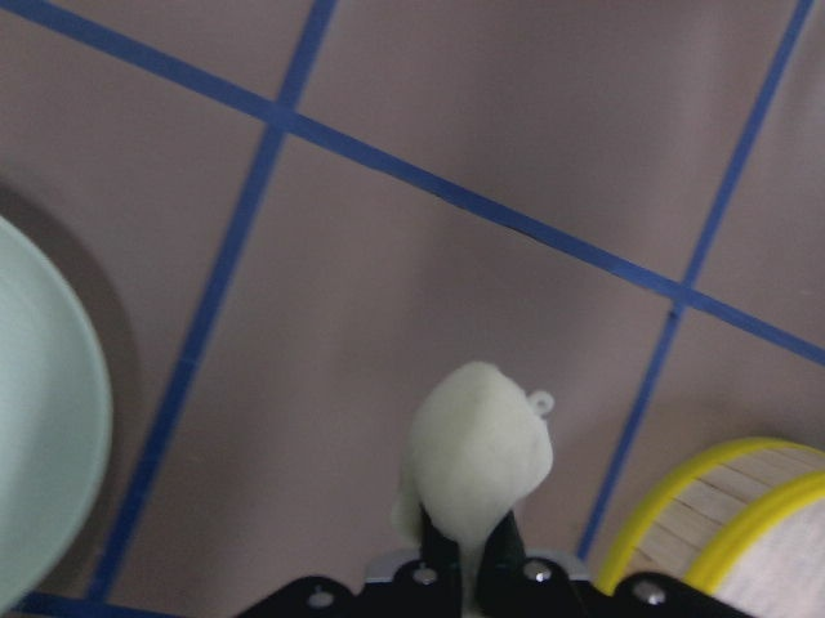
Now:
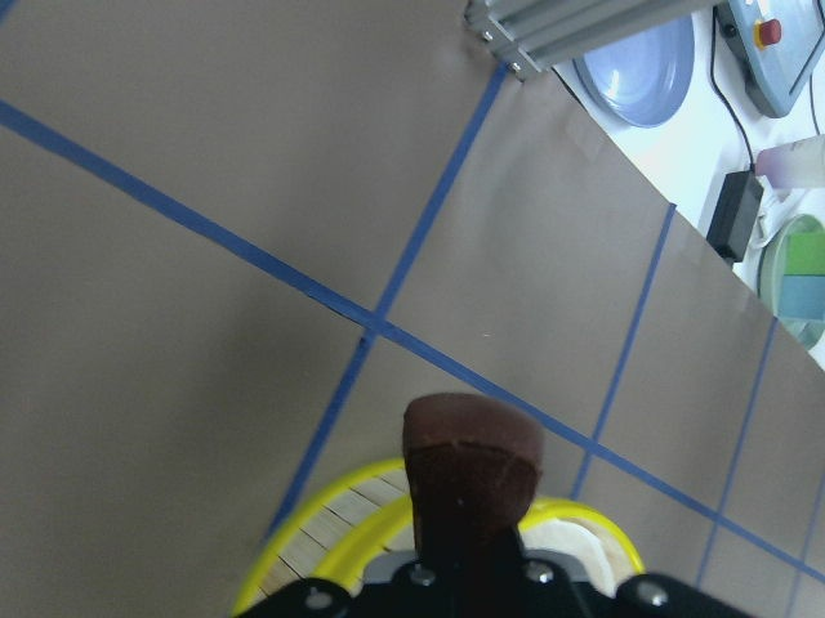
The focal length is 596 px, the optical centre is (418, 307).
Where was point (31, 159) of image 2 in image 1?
[379, 179]
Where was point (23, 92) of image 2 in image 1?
[365, 115]
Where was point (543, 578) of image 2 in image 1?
on the gripper
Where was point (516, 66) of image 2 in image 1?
out of view
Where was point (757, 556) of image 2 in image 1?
out of view
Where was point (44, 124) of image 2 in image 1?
[385, 143]
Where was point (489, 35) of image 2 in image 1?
out of view
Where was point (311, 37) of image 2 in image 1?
out of view
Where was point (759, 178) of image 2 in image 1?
out of view
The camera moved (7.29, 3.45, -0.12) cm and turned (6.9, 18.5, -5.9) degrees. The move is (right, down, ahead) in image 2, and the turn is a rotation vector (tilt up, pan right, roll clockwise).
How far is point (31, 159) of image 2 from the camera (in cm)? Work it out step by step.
Match in image 1: (379, 179)
Lens distortion: small
With the camera's turn undone = (379, 179) rotated by (-6.9, -18.5, 5.9) degrees = (188, 233)
Parallax in x = 188 - 31 = 157 px
Pixels from centre = 188 - 418 = -230 px
Depth = (focal length × move right - pixels from centre × move ahead) / parallax = (596 × 7.29 - (-230) × (-0.12)) / 157 = (4344.84 - 27.6) / 157 = 4317.24 / 157 = 27.5 cm
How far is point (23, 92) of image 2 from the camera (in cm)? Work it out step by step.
Match in image 1: (365, 115)
Lens distortion: small
With the camera's turn undone = (365, 115) rotated by (-6.9, -18.5, 5.9) degrees = (182, 165)
Parallax in x = 182 - 23 = 159 px
Pixels from centre = 182 - 418 = -236 px
Depth = (focal length × move right - pixels from centre × move ahead) / parallax = (596 × 7.29 - (-236) × (-0.12)) / 159 = (4344.84 - 28.32) / 159 = 4316.52 / 159 = 27.1 cm
